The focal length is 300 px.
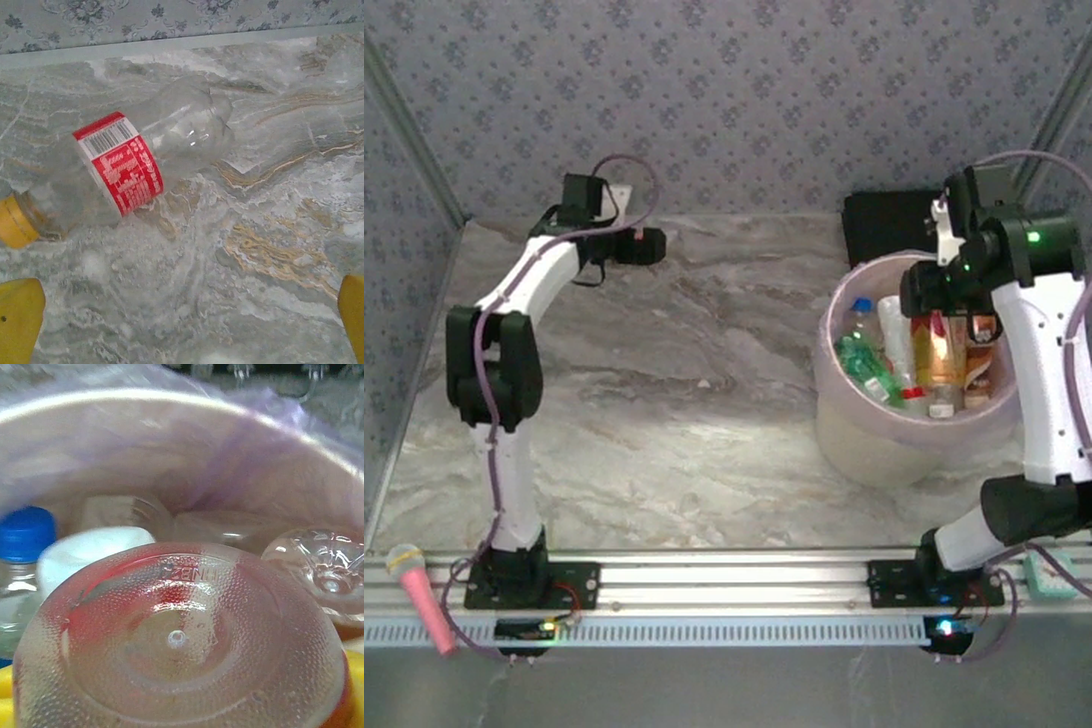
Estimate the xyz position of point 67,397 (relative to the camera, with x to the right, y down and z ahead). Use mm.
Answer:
(-41, -53, 107)

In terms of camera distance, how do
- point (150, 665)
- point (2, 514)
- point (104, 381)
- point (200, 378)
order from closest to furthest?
point (150, 665) → point (104, 381) → point (2, 514) → point (200, 378)

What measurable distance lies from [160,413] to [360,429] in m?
0.393

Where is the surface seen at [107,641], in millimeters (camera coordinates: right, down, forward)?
(-17, 21, 66)

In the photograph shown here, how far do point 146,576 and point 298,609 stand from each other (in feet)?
0.126

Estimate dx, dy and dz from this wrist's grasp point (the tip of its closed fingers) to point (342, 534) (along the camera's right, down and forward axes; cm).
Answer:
(6.6, -4.1, 3.2)

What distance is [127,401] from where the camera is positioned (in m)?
0.111

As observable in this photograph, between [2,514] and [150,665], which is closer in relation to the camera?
[150,665]

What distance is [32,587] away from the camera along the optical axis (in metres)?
0.154

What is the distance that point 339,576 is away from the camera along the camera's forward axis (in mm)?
119

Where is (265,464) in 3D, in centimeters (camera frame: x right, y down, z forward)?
(3.8, -3.7, 13.3)

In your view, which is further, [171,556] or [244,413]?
[244,413]

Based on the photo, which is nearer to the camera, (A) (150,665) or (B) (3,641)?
(A) (150,665)

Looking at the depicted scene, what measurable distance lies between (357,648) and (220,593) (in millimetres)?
58

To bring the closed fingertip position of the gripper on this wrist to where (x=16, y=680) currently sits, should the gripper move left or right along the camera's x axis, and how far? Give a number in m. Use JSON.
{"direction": "left", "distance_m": 0.040}

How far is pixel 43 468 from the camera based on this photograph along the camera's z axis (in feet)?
0.460

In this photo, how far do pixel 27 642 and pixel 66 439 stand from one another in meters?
0.091

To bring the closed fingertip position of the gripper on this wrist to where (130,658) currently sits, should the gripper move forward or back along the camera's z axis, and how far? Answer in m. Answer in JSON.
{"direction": "back", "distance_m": 0.028}

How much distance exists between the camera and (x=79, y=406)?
111 mm

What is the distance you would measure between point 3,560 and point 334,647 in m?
0.150

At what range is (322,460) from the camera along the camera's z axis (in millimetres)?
110

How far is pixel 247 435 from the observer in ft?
0.391

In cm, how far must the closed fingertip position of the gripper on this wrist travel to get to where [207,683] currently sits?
3.3

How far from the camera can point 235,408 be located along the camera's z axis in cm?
10.8

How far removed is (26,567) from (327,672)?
142 millimetres

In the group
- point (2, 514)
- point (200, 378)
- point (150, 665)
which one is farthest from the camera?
point (200, 378)

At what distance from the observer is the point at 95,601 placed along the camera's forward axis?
0.072 m
